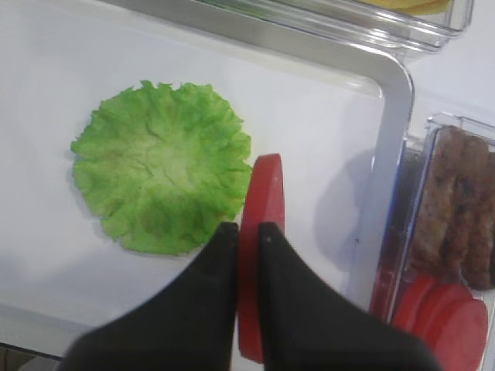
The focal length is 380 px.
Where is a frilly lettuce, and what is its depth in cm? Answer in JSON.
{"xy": [164, 197], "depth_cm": 25.2}
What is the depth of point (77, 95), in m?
0.271
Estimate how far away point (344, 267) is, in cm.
27.8
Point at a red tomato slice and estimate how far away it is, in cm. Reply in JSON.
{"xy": [265, 195], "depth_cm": 12.9}
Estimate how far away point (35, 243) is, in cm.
25.8
